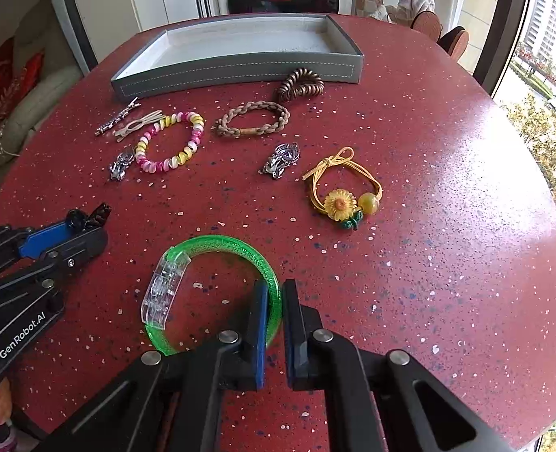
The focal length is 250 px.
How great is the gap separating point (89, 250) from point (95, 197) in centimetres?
6.2

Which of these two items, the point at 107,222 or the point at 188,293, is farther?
the point at 107,222

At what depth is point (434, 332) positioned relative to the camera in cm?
11.6

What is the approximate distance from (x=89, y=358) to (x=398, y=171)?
0.256 metres

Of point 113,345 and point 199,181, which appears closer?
point 113,345

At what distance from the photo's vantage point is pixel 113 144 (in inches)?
7.88

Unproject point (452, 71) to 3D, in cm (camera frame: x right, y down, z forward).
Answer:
(30.4, -26.6, 28.9)

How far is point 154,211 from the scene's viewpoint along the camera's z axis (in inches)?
6.25

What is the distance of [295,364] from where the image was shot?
0.229ft

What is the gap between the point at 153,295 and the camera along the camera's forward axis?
12.5cm

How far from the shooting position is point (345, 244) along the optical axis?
14.5 centimetres

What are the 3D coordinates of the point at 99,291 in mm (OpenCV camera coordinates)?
(-118, 44, 130)

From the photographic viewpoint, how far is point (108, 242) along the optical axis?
148mm

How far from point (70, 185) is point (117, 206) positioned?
0.272 feet

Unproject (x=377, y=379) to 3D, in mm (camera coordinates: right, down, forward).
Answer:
(32, 49, 64)

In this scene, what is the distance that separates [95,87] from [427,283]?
0.506 m

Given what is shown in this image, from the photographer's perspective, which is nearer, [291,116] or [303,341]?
[303,341]

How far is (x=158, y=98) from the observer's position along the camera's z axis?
23.5 centimetres

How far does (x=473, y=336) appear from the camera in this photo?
111 mm

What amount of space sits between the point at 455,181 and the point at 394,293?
0.119 meters

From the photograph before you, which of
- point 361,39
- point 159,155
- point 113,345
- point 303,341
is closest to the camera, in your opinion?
point 303,341

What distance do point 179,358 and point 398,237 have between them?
0.454 feet

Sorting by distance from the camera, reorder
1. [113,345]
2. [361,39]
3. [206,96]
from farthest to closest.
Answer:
1. [361,39]
2. [206,96]
3. [113,345]
